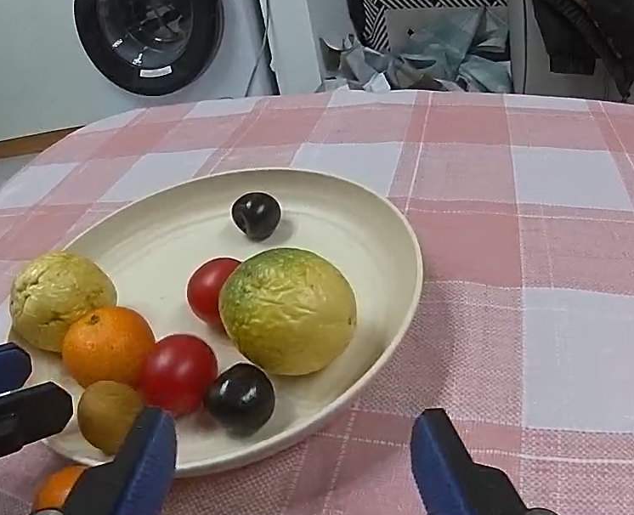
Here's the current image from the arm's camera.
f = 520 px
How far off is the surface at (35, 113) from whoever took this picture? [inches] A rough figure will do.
approximately 76 inches

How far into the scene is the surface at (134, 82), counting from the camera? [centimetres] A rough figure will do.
approximately 149 centimetres

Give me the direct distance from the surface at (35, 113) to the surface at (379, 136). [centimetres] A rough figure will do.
approximately 206 centimetres

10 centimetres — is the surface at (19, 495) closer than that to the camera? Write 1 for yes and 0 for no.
0

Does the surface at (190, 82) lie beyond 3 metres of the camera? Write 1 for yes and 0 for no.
0

